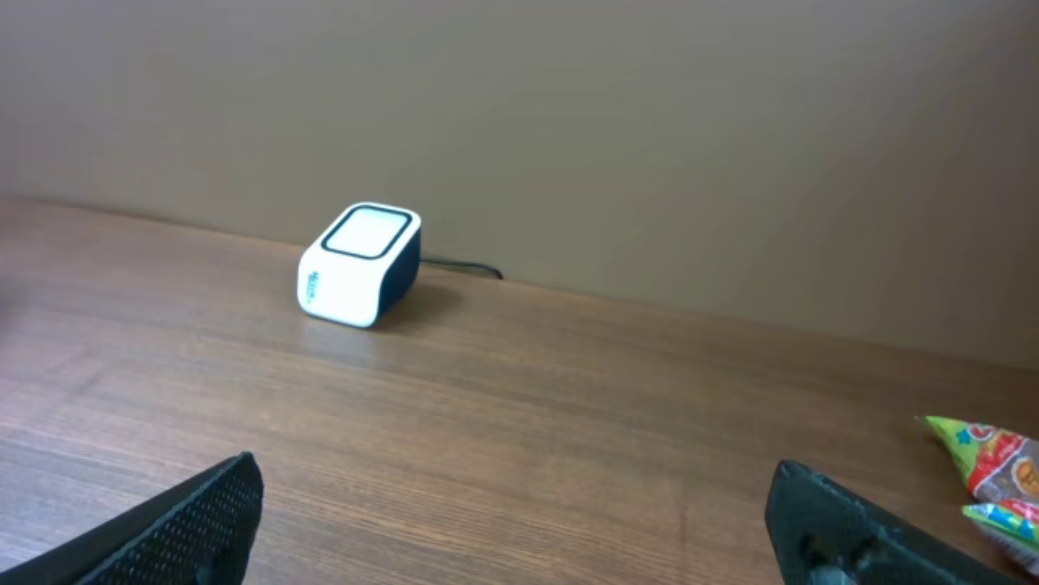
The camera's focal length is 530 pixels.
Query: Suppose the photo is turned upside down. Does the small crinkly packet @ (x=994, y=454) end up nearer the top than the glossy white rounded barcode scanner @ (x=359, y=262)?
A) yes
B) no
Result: A
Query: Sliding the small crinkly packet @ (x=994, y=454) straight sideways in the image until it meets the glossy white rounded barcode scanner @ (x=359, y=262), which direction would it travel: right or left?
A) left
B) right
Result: A
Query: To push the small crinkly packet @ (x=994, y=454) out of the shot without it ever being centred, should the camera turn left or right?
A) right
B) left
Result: B
